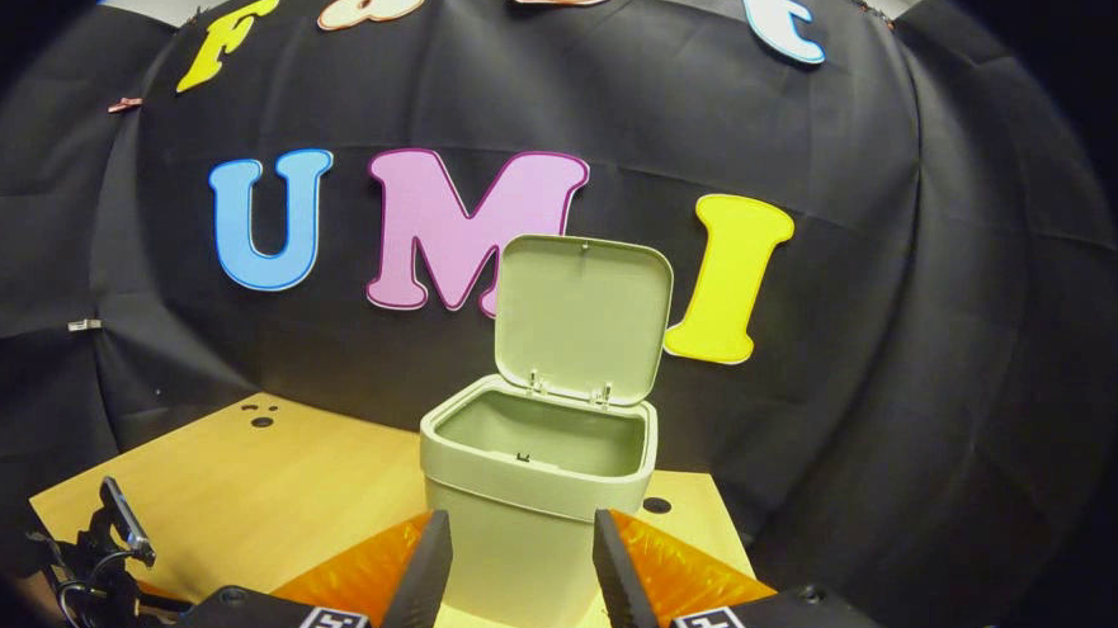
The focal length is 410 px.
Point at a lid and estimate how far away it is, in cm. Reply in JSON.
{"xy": [581, 297], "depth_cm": 43.8}
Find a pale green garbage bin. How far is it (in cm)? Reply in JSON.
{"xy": [542, 437], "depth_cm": 51.4}
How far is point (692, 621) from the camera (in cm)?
6.3
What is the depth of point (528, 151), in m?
0.545
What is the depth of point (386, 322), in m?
0.700
